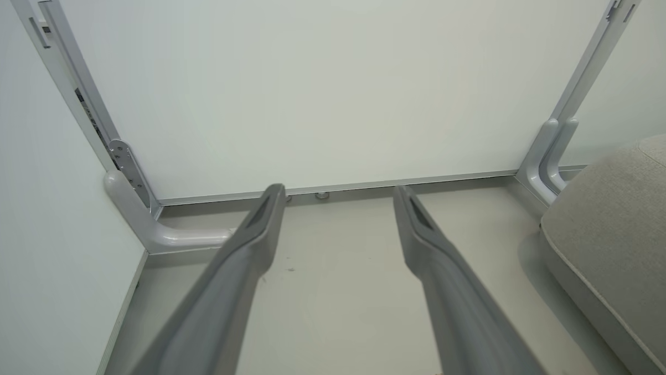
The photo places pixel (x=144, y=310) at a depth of 50 cm.
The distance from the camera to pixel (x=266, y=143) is 55 cm.
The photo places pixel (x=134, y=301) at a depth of 51 cm.
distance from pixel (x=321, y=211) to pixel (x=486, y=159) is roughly 45 cm
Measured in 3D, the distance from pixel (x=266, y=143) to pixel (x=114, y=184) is 26 cm.
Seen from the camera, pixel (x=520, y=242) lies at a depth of 66 cm.
